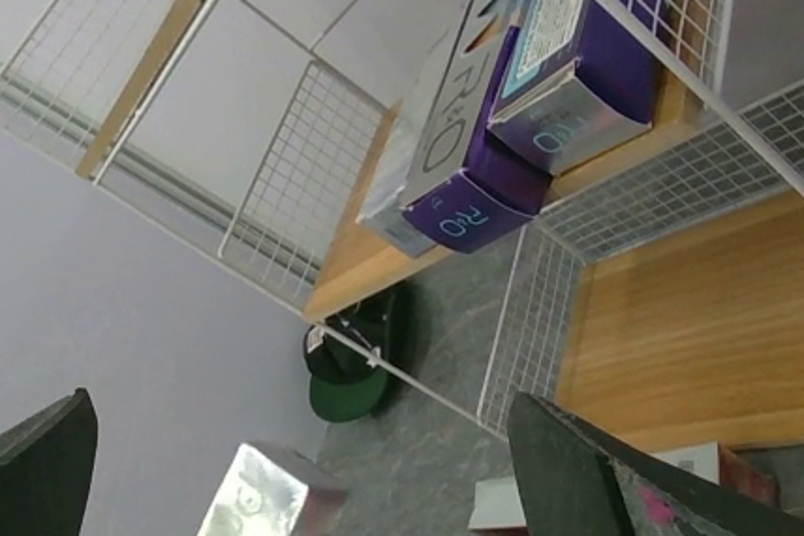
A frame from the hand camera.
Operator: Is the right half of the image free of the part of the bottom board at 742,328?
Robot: no
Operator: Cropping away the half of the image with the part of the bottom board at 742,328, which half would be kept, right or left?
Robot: left
